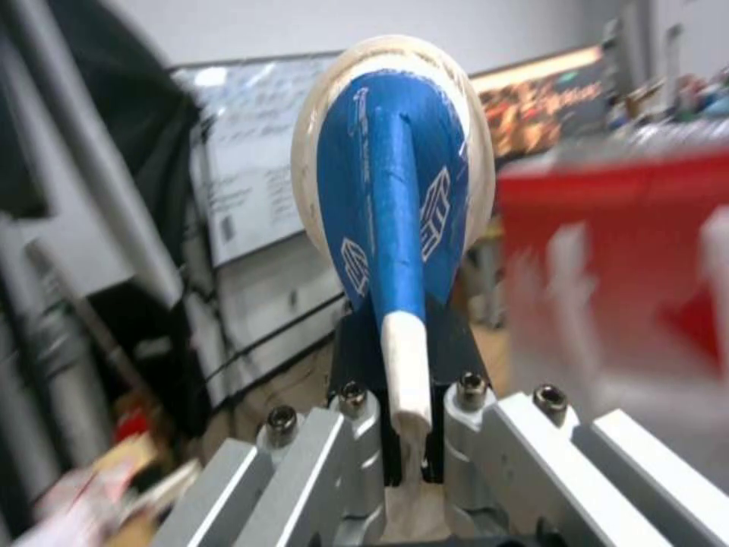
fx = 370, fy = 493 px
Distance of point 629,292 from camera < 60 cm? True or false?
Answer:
true
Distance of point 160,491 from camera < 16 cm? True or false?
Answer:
false
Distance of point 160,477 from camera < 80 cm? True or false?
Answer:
true
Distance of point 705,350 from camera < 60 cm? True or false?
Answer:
true
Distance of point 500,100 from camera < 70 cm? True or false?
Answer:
false
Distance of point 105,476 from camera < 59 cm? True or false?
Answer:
true
